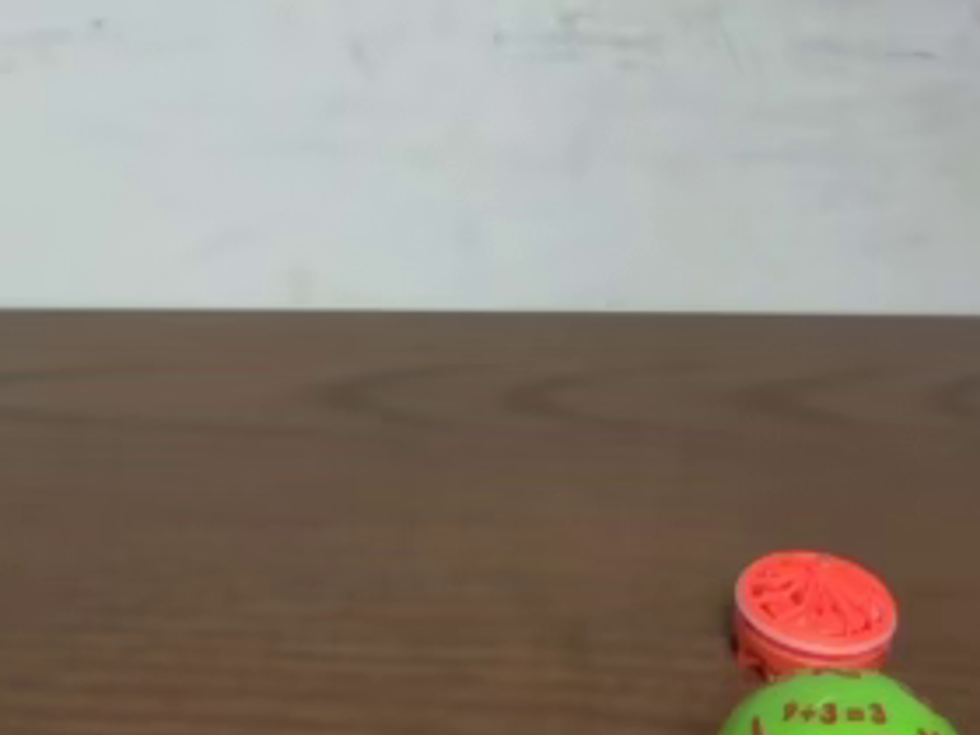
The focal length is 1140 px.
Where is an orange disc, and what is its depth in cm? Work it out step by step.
Position in the image: (817, 607)
Opposite edges: (733, 614), (897, 614)
Apparent size = 897 - 733 = 164 px
True size ≈ 5.3 cm
Depth = focal length * true size / apparent size = 1140 * 5.3 / 164 = 36.8 cm
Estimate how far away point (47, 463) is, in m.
0.476
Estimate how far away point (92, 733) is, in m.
0.345
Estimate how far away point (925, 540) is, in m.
0.445
